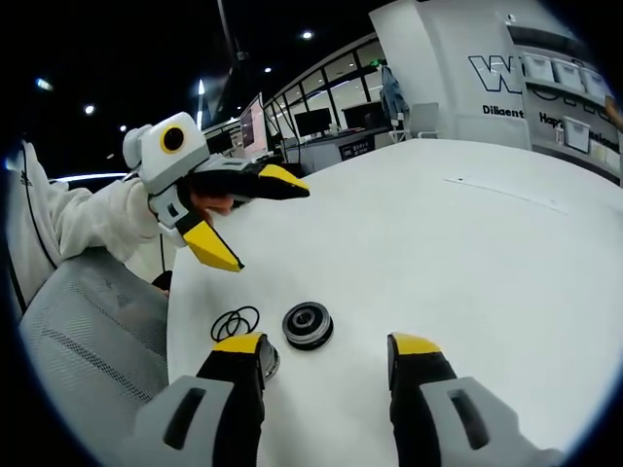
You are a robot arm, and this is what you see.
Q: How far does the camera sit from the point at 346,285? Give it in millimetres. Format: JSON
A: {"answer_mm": 210}
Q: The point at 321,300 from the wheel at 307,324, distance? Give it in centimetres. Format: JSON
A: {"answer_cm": 4.8}
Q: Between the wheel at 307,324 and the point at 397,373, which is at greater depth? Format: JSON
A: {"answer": "wheel at 307,324"}
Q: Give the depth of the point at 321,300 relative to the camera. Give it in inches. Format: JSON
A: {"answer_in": 7.9}
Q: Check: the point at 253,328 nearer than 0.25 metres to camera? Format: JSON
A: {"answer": true}
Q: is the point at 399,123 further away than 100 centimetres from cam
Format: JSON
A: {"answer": true}
